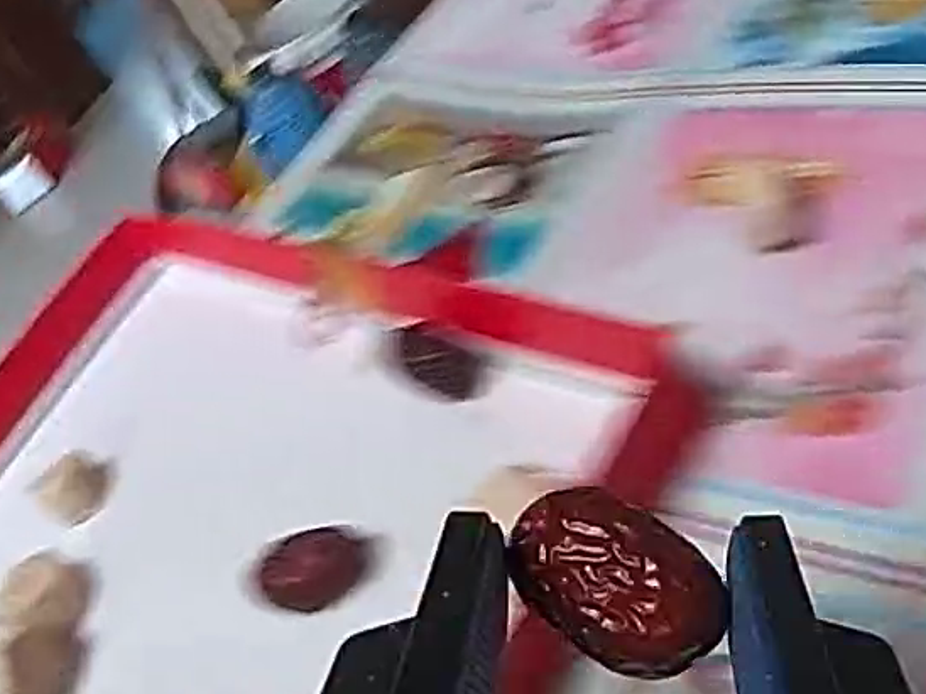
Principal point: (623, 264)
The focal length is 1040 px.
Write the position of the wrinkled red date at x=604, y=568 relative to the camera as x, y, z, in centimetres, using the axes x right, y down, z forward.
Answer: (-0.1, 3.4, 11.6)
